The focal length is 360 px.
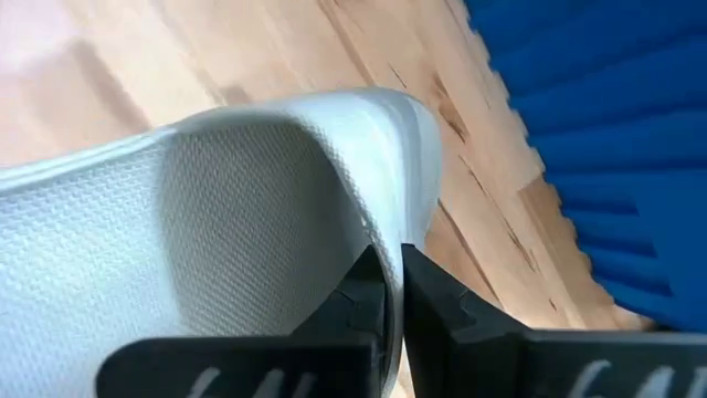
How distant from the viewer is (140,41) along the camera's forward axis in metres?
0.193

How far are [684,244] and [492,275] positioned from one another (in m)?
0.112

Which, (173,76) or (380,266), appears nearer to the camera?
(380,266)

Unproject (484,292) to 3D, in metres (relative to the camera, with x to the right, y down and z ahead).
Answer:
(0.092, 0.069, 0.265)

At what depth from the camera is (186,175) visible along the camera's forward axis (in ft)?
0.392

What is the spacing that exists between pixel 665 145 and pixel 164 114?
26.5cm

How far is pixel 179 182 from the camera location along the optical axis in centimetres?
12.0

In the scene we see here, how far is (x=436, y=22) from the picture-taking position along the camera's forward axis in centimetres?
24.3

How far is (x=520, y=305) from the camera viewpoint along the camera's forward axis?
276mm

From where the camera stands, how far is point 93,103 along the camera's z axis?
18.8cm

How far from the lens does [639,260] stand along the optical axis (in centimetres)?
24.2

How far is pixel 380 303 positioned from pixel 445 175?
0.192m

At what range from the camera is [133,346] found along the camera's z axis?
36 millimetres

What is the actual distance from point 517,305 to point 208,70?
0.882 ft

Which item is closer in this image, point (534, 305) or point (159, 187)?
point (159, 187)

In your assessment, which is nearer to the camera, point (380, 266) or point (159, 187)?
point (380, 266)

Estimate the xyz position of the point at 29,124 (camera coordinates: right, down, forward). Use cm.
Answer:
(-16.8, -3.8, 18.1)

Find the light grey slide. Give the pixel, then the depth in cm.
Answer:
[389, 239], 8.5 cm
